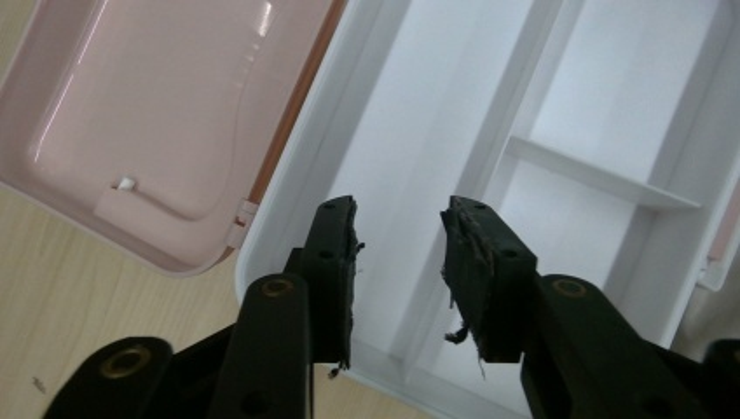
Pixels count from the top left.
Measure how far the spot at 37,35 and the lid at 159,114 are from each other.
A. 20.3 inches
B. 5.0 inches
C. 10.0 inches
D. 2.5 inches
B. 5.0 inches
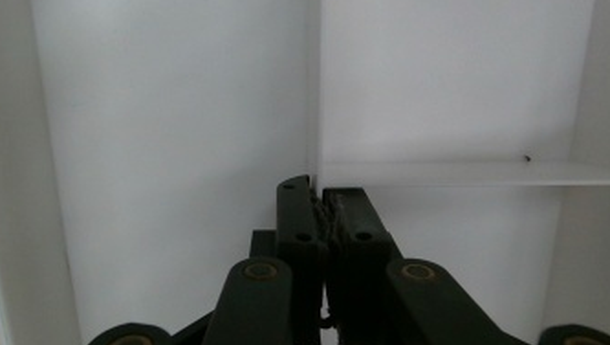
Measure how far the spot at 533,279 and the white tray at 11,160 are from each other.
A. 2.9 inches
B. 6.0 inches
B. 6.0 inches
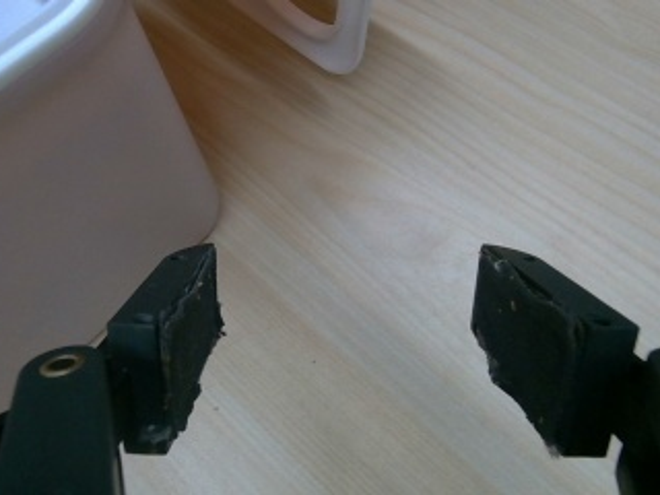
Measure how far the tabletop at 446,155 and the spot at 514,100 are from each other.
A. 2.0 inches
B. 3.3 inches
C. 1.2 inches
A. 2.0 inches
